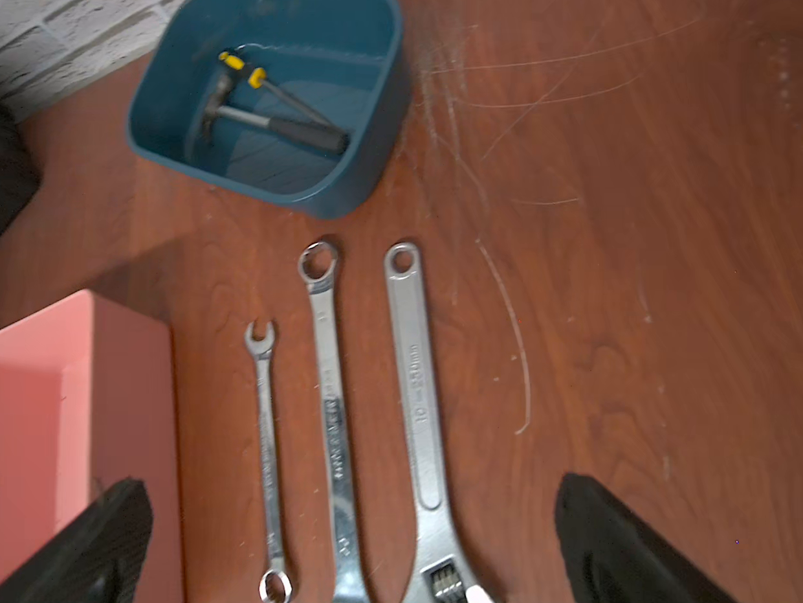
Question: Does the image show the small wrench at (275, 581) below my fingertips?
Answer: yes

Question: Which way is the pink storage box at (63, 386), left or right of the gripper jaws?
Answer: left

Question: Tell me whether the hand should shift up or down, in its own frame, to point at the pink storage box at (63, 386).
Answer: down

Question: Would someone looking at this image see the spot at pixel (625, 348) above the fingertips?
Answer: yes

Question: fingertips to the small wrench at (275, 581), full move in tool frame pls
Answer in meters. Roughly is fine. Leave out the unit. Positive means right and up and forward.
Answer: -0.06, -0.22, 0.11

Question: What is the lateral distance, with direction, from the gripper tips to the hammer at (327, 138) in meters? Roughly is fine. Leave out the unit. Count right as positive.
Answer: -0.03

